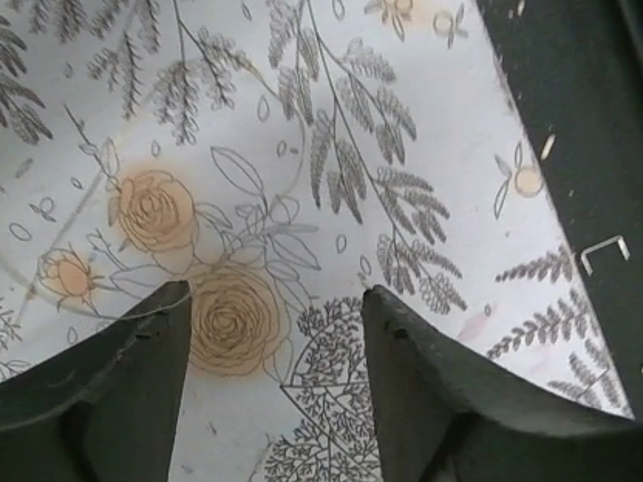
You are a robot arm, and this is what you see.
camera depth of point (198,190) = 189 mm
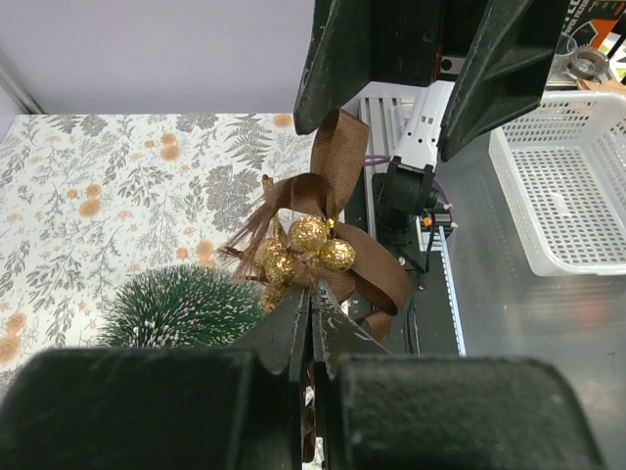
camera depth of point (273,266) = 133 mm
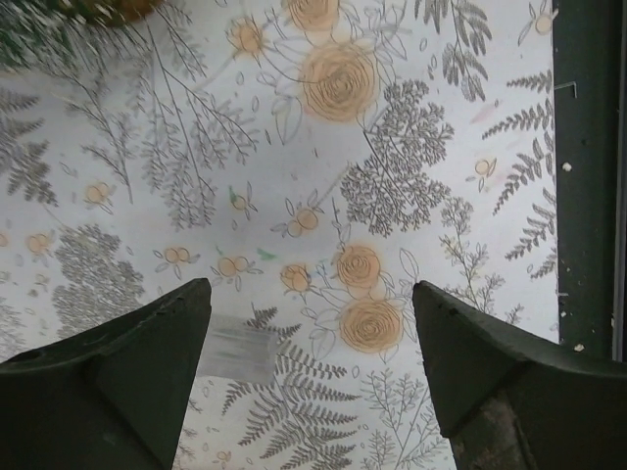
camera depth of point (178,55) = 207 mm
